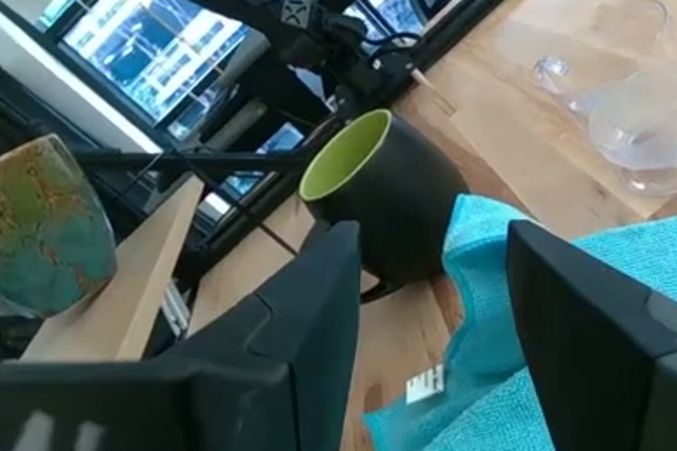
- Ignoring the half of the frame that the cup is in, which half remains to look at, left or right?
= right
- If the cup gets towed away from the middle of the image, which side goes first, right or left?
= left
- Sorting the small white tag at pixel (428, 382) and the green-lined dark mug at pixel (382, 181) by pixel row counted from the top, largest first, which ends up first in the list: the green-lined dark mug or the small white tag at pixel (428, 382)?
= the small white tag
